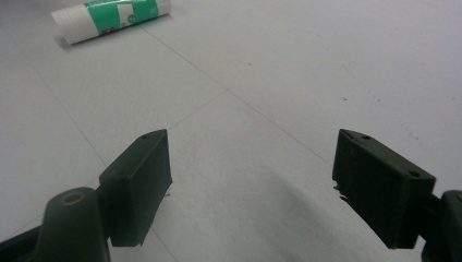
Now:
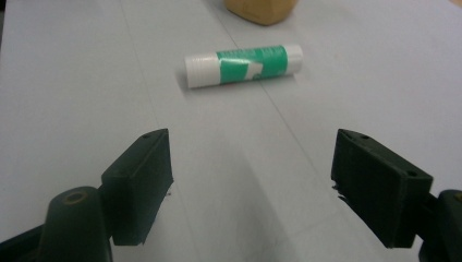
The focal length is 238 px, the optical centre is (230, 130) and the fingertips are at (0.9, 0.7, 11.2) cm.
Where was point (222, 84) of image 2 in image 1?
[101, 35]
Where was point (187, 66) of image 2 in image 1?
[57, 21]
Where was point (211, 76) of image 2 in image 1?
[87, 28]
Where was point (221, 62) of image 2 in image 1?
[89, 9]
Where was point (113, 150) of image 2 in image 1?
out of view
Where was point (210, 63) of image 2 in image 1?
[79, 13]
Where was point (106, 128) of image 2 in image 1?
out of view
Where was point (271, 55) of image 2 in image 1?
out of view
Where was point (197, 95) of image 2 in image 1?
[81, 49]
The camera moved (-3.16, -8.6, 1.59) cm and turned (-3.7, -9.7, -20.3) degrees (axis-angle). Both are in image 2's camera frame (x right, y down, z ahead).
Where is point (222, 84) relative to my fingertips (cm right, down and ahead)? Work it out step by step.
In image 1: (101, 35)
Lens distortion: small
With the camera's turn undone = (101, 35) rotated by (3.7, 9.7, 20.3) degrees = (186, -8)
Shift in y = -8 - 84 = -92 px
Pixels from centre = -8 - 130 = -138 px
Depth = (focal length * move down - pixels from centre * move ahead) / shift = (238 * (-8.6) - (-138) * 1.59) / (-92) = (-2046.8 - (-219.42)) / (-92) = -1827.38 / (-92) = 19.9 cm
Right of the camera = (x - centre x) * depth / focal length = (222 - 230) * 19.9 / 238 = -0.7 cm
Down from the camera = (y - centre y) * depth / focal length = (84 - 130) * 19.9 / 238 = -3.8 cm
From the fingertips = (right, down, depth) - fingertips = (-0.7, -3.8, 19.9) - (0.9, 0.7, 11.2) = (-1.6, -4.5, 8.7) cm
Between the fingers? no
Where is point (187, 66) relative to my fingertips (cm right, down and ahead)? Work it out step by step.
In image 1: (57, 21)
Lens distortion: small
With the camera's turn undone = (57, 21) rotated by (3.7, 9.7, 20.3) degrees = (153, -32)
Shift in y = -32 - 66 = -98 px
Pixels from centre = -32 - 130 = -162 px
Depth = (focal length * move down - pixels from centre * move ahead) / shift = (238 * (-8.6) - (-162) * 1.59) / (-98) = (-2046.8 - (-257.58)) / (-98) = -1789.22 / (-98) = 18.3 cm
Right of the camera = (x - centre x) * depth / focal length = (187 - 230) * 18.3 / 238 = -3.3 cm
Down from the camera = (y - centre y) * depth / focal length = (66 - 130) * 18.3 / 238 = -4.9 cm
From the fingertips = (right, down, depth) - fingertips = (-3.3, -4.9, 18.3) - (0.9, 0.7, 11.2) = (-4.2, -5.6, 7.1) cm
Between the fingers? no
